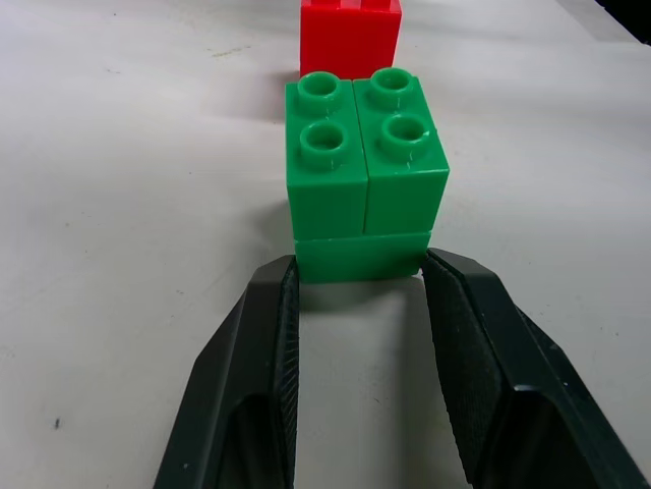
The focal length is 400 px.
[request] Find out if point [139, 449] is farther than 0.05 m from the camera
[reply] yes
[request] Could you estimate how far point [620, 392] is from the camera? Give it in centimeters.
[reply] 8.6 cm or so.
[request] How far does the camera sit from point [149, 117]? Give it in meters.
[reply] About 0.140 m from the camera.
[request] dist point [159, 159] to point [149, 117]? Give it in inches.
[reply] I get 0.9 in.
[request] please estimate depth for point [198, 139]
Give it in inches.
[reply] Its depth is about 5.3 in.
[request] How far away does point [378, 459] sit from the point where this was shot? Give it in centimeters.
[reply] It's about 7.6 cm away.
